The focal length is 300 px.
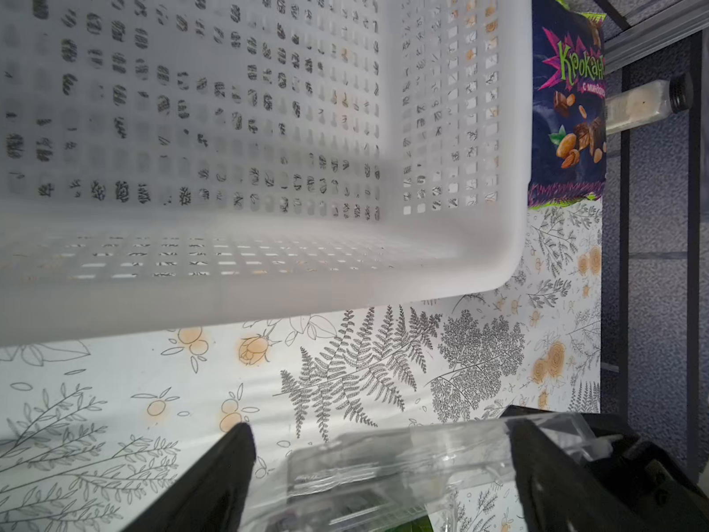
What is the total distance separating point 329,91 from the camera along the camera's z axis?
22.5cm

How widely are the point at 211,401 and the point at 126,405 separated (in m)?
0.042

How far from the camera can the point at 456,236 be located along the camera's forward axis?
203 millimetres

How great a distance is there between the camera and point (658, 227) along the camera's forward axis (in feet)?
1.425

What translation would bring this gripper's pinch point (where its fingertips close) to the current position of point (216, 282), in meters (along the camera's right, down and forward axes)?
(-0.053, -0.045, 0.008)

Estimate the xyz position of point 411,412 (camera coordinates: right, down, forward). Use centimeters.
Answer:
(5.4, 12.7, 27.3)

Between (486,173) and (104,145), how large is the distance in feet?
0.721

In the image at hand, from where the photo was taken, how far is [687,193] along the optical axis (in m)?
0.406

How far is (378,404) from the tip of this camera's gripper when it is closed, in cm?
17.2

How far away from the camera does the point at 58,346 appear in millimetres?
166

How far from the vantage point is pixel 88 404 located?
6.74 inches

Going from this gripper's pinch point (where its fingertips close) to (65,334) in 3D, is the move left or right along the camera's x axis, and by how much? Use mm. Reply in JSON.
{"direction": "left", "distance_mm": 85}

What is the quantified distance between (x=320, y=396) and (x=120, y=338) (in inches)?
5.11

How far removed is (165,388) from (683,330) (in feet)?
2.124

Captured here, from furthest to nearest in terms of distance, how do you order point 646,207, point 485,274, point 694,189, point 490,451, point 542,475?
point 646,207, point 694,189, point 490,451, point 485,274, point 542,475

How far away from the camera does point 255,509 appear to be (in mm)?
209

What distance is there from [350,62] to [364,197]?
0.318 feet

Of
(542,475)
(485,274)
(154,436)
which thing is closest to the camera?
(542,475)

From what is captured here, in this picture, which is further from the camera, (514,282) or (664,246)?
(664,246)

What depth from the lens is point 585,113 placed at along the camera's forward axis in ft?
1.076

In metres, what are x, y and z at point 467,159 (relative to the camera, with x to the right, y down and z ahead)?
(0.079, -0.069, 0.201)

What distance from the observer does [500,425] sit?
314 mm

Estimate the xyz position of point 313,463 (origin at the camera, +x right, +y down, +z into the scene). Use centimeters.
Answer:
(-2.9, 13.9, 22.9)

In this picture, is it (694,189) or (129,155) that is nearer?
(129,155)

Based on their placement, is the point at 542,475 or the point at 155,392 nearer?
the point at 542,475

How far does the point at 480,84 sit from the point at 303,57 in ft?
0.410

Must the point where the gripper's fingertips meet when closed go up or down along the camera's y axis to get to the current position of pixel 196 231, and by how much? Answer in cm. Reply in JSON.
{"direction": "up", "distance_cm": 6.9}
